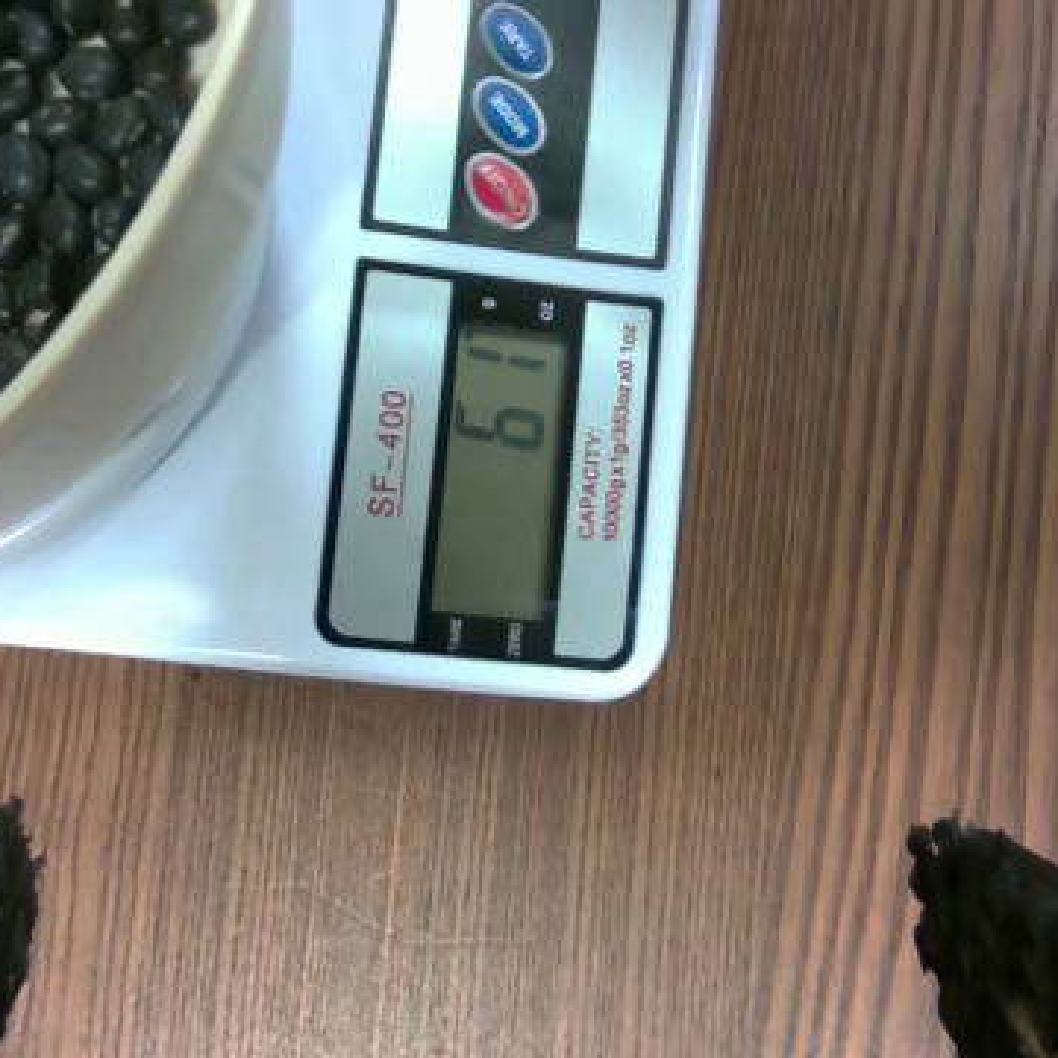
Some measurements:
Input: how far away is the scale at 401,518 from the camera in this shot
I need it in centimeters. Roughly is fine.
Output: Around 16 cm.
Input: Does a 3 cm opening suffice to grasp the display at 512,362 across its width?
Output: Yes
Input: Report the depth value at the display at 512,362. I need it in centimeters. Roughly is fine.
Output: It's roughly 17 cm from the lens.
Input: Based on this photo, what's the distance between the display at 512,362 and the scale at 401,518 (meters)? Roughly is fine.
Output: ~0.03 m
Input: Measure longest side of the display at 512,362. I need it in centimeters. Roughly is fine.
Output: Somewhere around 5 cm.
